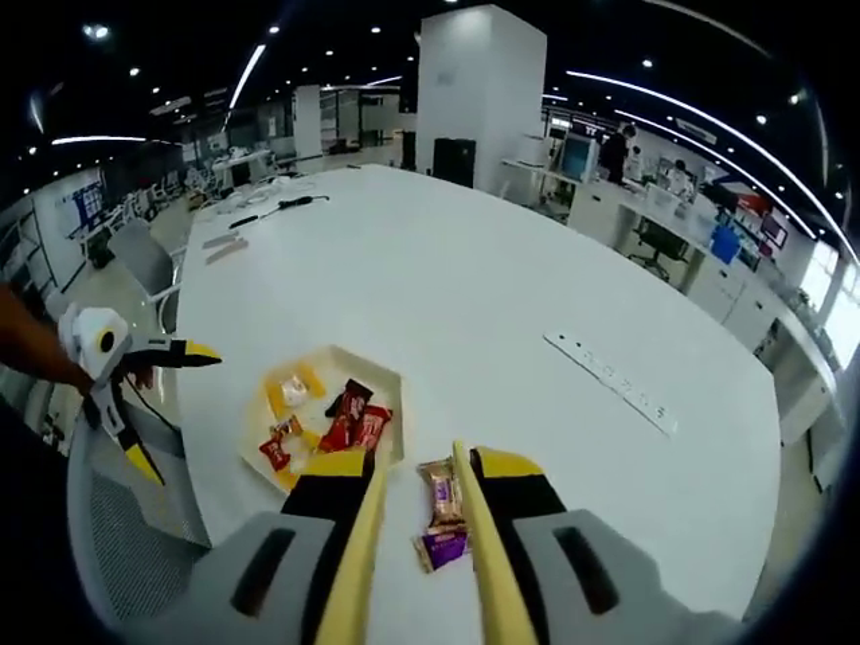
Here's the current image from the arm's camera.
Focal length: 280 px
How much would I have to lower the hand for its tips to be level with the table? About 18.6cm.
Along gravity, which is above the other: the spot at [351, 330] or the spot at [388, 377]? The spot at [388, 377].
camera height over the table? About 31.2cm.
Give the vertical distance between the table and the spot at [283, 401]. About 2.2cm.
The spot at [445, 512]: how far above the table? About 1.6cm.
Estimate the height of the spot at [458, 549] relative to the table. About 1.5cm.
